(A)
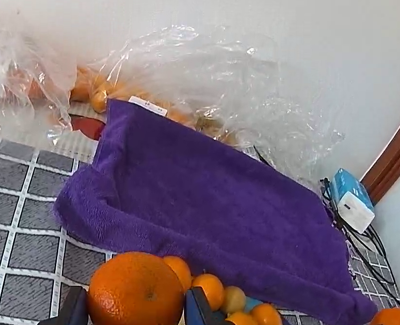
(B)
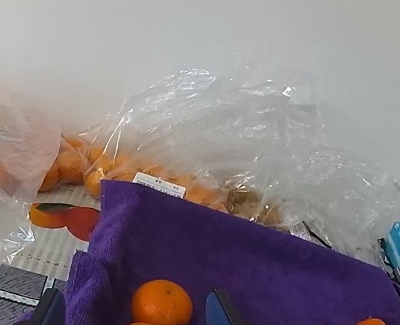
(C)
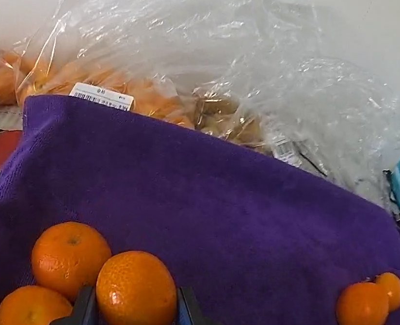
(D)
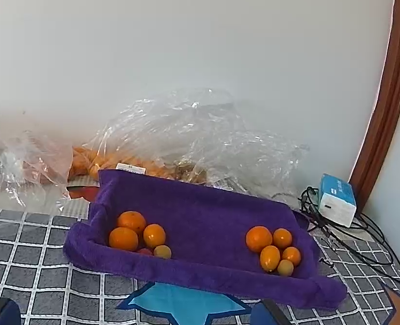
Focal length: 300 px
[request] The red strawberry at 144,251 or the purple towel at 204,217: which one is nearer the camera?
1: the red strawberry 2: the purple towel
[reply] 1
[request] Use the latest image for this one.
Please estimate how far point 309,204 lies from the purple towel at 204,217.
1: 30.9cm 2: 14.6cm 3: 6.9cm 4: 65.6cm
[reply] 1
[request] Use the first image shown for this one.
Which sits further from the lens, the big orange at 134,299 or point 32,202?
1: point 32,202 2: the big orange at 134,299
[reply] 1
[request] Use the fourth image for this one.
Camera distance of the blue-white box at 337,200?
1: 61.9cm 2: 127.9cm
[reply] 1
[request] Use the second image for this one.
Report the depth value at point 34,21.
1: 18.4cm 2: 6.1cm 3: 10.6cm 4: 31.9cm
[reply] 4
